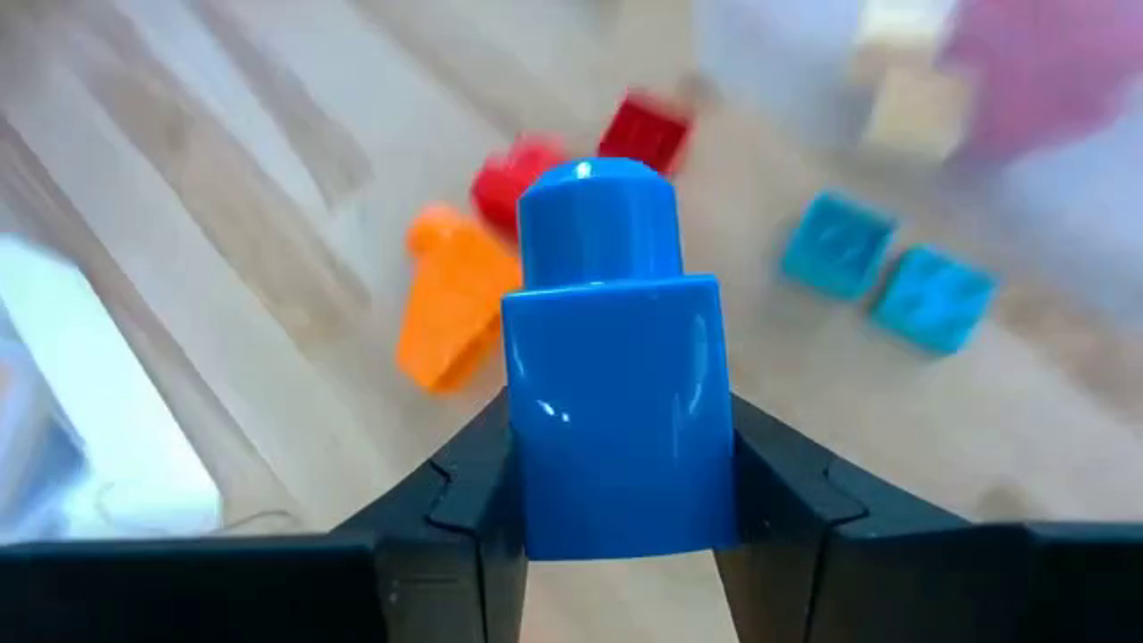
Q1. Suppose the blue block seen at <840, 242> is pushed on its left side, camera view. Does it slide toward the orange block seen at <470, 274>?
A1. No

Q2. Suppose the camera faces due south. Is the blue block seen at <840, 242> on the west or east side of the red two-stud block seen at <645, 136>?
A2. West

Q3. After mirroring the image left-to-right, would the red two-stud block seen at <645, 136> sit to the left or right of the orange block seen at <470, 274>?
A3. Left

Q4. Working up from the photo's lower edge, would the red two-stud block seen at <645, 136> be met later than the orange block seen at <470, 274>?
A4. Yes

